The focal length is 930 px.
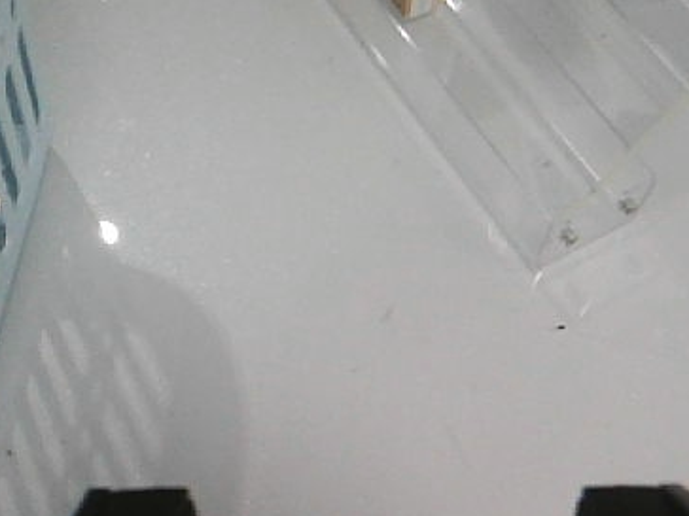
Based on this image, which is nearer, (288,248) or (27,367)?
(27,367)

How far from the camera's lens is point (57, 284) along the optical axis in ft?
1.226

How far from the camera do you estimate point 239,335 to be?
1.202ft

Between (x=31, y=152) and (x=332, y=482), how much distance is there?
173mm

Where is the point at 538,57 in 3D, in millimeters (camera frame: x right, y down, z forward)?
(92, -95, 449)

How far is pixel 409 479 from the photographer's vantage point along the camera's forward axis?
34.0cm

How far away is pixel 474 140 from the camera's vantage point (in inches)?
16.58

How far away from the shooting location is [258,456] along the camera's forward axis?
34.2 centimetres

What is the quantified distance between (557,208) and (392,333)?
96 millimetres

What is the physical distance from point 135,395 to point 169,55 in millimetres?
168

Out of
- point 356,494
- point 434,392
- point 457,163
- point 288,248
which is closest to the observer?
point 356,494

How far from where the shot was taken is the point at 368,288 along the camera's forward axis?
380mm

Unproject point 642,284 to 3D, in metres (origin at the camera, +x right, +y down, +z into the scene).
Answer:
(0.125, 0.011, 0.388)

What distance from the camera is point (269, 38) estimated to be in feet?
1.461

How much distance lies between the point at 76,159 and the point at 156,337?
93 millimetres

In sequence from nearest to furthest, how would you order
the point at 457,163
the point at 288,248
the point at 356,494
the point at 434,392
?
the point at 356,494 → the point at 434,392 → the point at 288,248 → the point at 457,163

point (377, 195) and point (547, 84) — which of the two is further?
point (547, 84)

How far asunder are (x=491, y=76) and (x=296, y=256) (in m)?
0.134

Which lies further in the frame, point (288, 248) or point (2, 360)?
point (288, 248)

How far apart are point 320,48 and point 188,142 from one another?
3.20 inches

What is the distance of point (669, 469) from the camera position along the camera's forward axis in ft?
1.137

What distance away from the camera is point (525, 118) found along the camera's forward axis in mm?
430

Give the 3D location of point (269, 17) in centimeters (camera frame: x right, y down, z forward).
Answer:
(-3.5, -11.4, 45.2)
